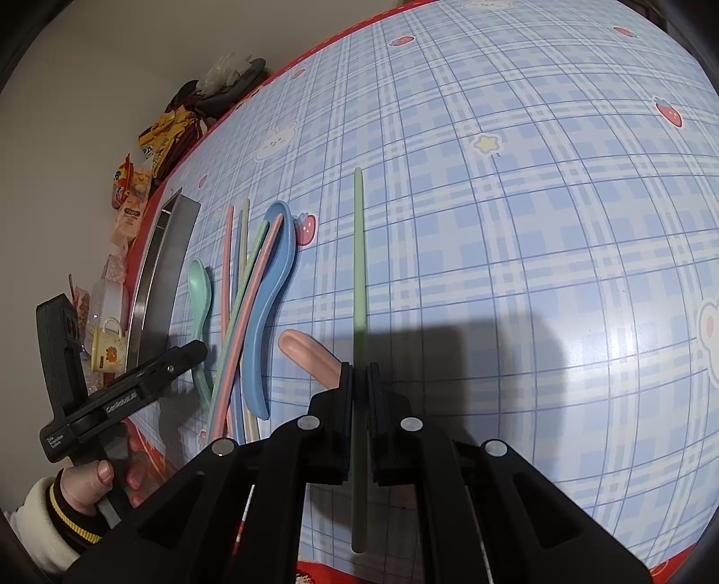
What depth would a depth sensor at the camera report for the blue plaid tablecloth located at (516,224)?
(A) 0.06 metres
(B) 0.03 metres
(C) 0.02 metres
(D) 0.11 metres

D

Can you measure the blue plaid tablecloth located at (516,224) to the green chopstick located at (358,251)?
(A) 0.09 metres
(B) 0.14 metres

A

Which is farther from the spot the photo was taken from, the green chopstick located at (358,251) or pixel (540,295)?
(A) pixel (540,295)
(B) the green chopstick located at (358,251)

B

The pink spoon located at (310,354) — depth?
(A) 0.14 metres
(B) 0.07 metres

A

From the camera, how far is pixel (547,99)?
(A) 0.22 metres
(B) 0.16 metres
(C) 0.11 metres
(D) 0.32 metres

C

